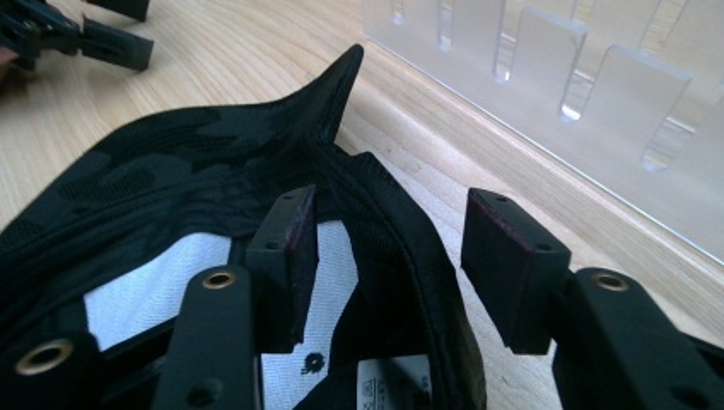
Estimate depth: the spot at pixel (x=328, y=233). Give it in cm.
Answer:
Roughly 17.5 cm.
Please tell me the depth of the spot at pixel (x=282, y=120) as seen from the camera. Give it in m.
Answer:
0.217 m, roughly.
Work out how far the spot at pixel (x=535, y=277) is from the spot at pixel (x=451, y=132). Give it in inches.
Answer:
About 5.7 in.
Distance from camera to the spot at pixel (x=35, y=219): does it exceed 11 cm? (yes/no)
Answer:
yes
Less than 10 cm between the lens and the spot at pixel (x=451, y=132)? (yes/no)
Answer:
no
